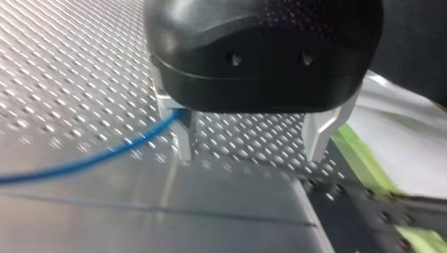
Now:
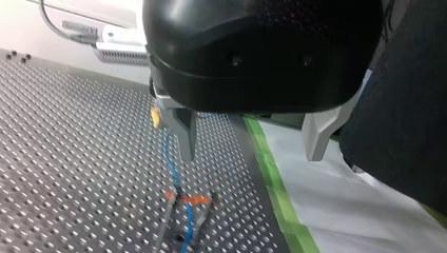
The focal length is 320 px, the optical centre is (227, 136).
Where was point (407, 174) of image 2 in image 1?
[423, 74]
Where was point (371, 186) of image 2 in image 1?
[386, 87]
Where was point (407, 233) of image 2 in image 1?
[423, 119]
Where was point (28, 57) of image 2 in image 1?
out of view
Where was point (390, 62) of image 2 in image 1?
out of view
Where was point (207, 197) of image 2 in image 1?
hidden
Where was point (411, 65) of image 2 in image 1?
out of view
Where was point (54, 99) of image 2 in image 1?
out of view
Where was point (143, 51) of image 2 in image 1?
out of view
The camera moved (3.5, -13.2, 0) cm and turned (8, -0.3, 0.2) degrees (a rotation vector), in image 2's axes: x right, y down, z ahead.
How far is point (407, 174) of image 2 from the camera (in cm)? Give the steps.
Same point in image 1: (423, 74)
Lens distortion: small
Without the rotation = (423, 74) rotated by (-8, 0.3, -0.2) degrees = (422, 119)
Disparity in y = 119 − 174 = -55 px
Pixels from centre = 119 − 136 = -17 px
Depth = (focal length × move down − pixels from centre × move ahead) ÷ disparity = (320 × (-13.2) − (-17) × 0) ÷ (-55) = (-4224 − 0) ÷ (-55) = -4224 ÷ (-55) = 76.8 cm
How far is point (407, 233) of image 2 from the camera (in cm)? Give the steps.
Same point in image 1: (423, 119)
Lens distortion: small
Without the rotation = (423, 119) rotated by (-8, 0.3, -0.2) degrees = (426, 163)
Disparity in y = 163 − 233 = -70 px
Pixels from centre = 163 − 136 = 27 px
Depth = (focal length × move down − pixels from centre × move ahead) ÷ disparity = (320 × (-13.2) − 27 × 0) ÷ (-70) = (-4224 − 0) ÷ (-70) = -4224 ÷ (-70) = 60.3 cm
